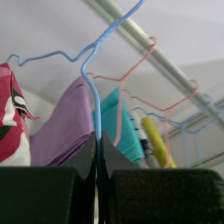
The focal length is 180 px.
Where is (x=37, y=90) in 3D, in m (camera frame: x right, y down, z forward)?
(-0.324, -0.092, 0.770)

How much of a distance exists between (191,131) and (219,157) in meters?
0.28

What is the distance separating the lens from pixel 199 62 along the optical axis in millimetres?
786

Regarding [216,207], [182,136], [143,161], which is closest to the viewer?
[216,207]

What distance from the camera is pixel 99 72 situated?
744 millimetres

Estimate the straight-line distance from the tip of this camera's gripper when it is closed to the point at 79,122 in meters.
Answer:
0.28

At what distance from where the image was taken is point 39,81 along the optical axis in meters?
0.74

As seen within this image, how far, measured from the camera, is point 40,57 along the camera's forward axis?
661mm

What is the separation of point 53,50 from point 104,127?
1.104 ft

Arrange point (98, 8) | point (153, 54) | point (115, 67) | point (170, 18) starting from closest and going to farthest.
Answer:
point (98, 8)
point (153, 54)
point (170, 18)
point (115, 67)

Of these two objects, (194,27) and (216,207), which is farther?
(194,27)

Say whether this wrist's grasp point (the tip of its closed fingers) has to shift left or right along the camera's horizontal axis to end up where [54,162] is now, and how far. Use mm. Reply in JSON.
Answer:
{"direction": "left", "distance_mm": 137}

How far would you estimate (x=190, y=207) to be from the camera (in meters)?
0.03

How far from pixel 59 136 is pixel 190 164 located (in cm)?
69.2

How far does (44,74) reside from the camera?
2.354 feet

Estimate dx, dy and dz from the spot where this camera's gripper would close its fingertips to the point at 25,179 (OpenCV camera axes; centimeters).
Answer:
(-0.5, -0.7, -11.7)

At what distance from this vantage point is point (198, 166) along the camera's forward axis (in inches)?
32.48

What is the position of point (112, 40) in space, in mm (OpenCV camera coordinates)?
(0, -256, 654)

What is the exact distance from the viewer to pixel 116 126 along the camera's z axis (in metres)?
0.58

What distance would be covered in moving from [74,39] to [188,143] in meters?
0.80

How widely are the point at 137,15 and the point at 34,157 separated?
55.8cm

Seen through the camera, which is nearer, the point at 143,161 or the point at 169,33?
the point at 143,161

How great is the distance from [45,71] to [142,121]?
436 mm

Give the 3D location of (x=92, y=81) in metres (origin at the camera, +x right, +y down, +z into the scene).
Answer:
(-0.083, -0.130, 0.775)

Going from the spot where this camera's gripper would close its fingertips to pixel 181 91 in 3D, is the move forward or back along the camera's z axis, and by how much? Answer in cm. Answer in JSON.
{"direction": "forward", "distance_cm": 32.9}

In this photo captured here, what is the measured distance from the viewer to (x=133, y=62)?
733mm
